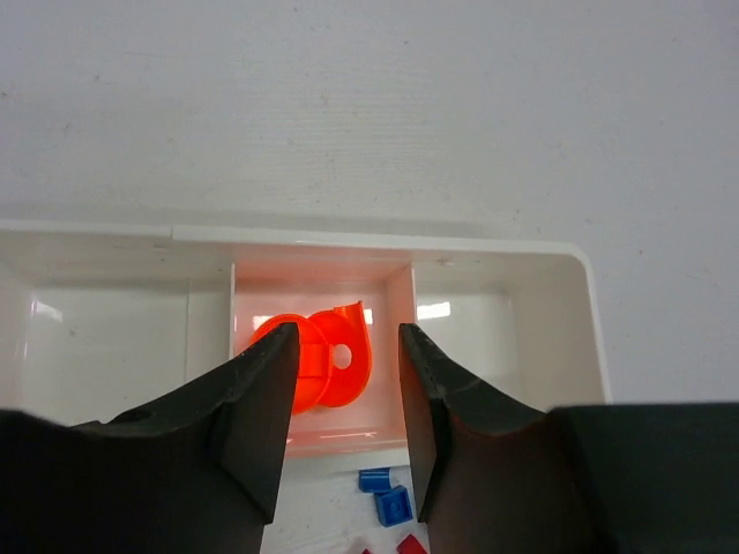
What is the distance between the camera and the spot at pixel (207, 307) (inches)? approx. 9 inches
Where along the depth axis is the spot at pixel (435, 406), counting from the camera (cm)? approx. 8 centimeters
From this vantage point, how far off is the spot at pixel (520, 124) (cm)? approx. 32 centimeters
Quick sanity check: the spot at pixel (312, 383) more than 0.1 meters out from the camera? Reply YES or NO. YES
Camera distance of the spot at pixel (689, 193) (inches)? approx. 14 inches
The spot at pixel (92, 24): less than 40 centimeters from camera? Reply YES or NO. YES
